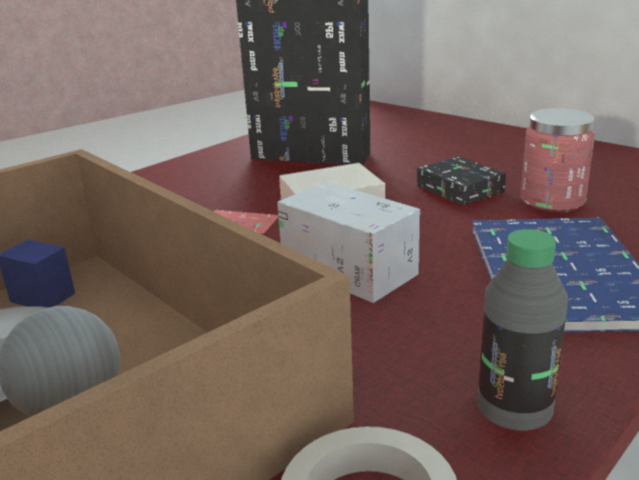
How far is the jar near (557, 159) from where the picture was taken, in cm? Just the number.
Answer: 76.9
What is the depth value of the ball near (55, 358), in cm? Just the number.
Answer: 37.0
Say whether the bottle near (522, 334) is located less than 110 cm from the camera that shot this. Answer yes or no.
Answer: yes
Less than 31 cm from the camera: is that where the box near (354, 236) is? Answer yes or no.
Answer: no
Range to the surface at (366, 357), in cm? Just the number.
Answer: 55.7
